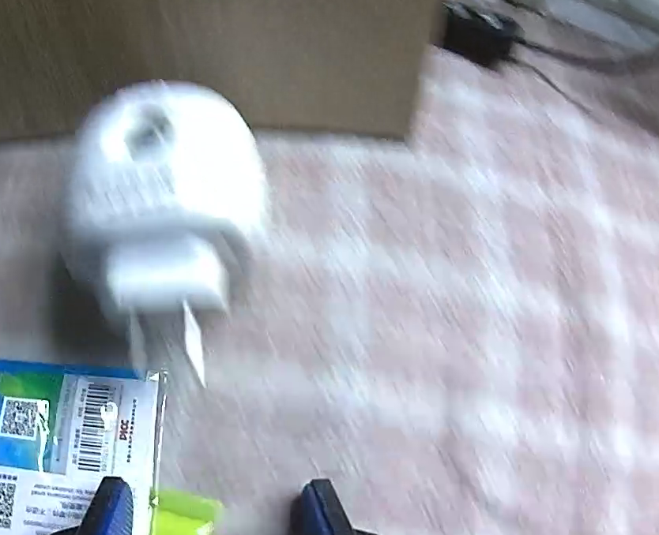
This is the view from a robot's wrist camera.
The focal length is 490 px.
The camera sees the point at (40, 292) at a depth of 14 centimetres.
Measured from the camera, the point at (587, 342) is 14 centimetres away.
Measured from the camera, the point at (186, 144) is 11 centimetres away.
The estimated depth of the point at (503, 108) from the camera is 18 centimetres.
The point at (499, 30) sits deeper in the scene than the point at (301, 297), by 5 centimetres.
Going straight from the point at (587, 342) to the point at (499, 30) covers 13 centimetres.
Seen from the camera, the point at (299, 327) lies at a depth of 14 centimetres.
